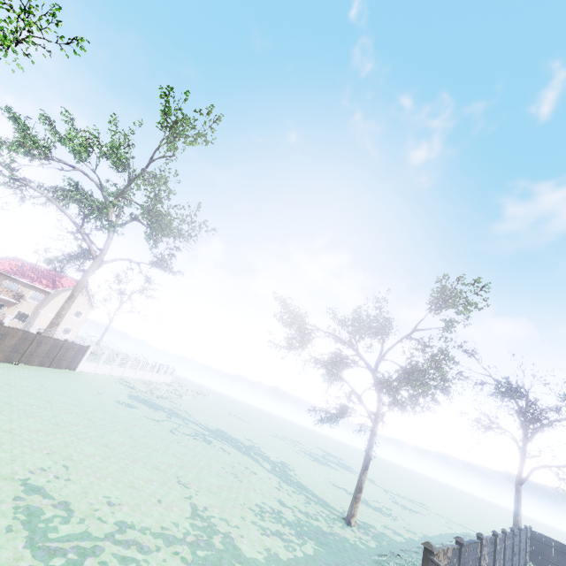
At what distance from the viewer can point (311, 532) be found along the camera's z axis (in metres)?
12.4

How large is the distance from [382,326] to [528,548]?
23.0 m

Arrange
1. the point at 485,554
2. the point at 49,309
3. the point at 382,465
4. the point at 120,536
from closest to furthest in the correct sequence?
the point at 120,536
the point at 485,554
the point at 49,309
the point at 382,465

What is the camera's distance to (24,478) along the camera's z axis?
8172 mm

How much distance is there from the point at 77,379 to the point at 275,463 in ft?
58.4

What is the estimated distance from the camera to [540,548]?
23.1 meters

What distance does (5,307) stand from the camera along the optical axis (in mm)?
39000

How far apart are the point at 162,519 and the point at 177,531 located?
644 mm

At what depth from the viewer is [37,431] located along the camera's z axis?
11453 millimetres

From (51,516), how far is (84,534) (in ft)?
3.24

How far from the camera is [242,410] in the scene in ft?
184

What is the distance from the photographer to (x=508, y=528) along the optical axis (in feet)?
126

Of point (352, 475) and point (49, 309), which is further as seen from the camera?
point (49, 309)

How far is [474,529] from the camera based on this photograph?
28.4 metres

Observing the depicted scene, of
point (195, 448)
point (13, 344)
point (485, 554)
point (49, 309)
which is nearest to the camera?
point (485, 554)

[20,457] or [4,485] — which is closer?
[4,485]

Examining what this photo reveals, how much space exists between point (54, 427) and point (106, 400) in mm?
9137

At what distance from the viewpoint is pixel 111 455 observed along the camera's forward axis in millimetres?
11977

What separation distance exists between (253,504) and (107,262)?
36.7 meters

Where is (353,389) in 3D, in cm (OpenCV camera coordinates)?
(446, 676, 1795)

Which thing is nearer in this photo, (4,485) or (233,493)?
(4,485)

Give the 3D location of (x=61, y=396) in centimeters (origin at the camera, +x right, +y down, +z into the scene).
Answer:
(-1354, 695, 1730)

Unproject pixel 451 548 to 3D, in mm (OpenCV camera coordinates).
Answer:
(5232, 8253, 8789)
